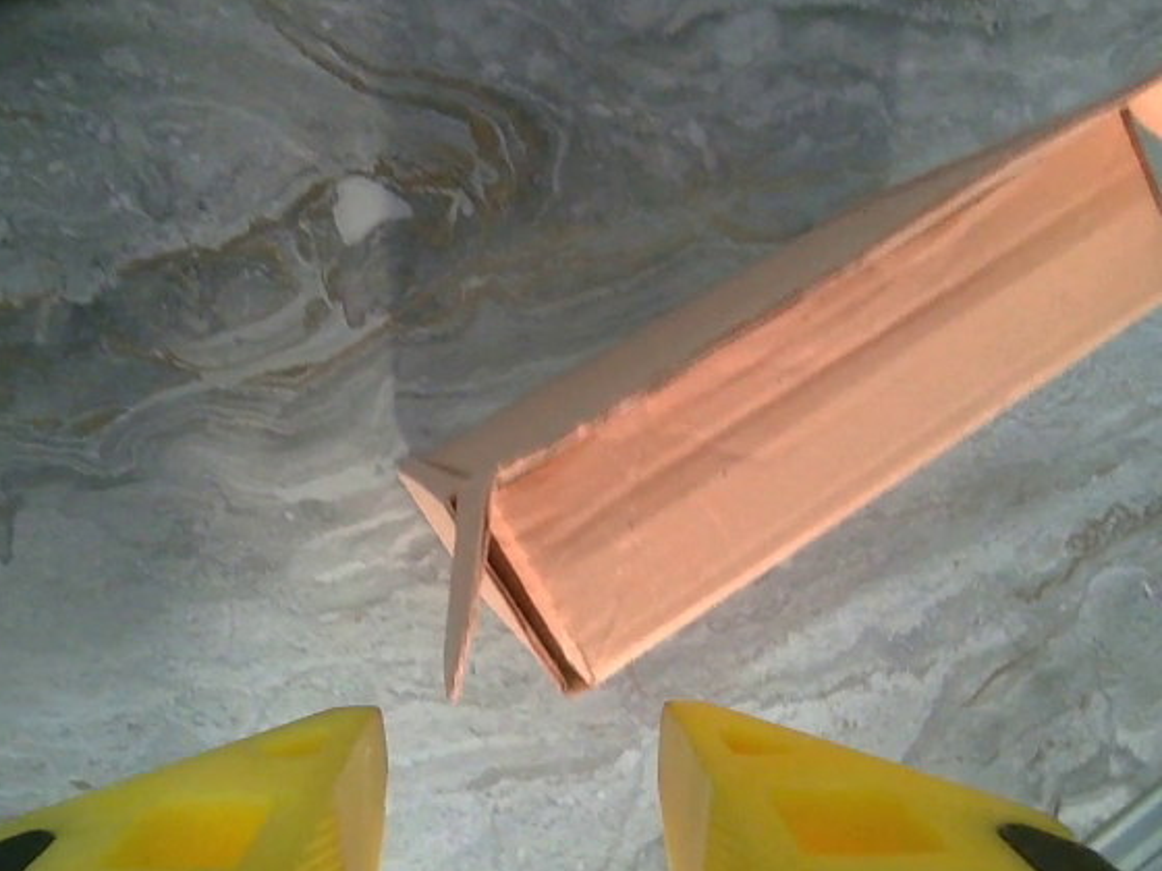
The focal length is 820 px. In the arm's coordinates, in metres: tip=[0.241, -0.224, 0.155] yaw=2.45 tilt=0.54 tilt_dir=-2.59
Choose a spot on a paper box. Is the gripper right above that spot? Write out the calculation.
Paper box: at (810, 422)
Where the gripper would land: (423, 598)
Gap right in the picture ≈ 0.059 m
Gap up in the picture ≈ 0.042 m
Picture right, in the arm's axes = (cos(yaw), sin(yaw)) = (cos(2.45), sin(2.45)) = (-0.770, 0.638)
Picture up, in the arm's axes = (-sin(yaw), cos(yaw)) = (-0.638, -0.770)
Move = gap right × picture right + gap up × picture up = 0.059 × (-0.770, 0.638) + 0.042 × (-0.638, -0.770) = (-0.072, 0.005) m
Target = tip + move = (0.241, -0.224) + (-0.072, 0.005) = (0.169, -0.219) m
Length of the move = √((-0.072)² + 0.005²) = 0.072 m
Lined up (within 0.02 m)? 0.072 ≥ 0.02, so no
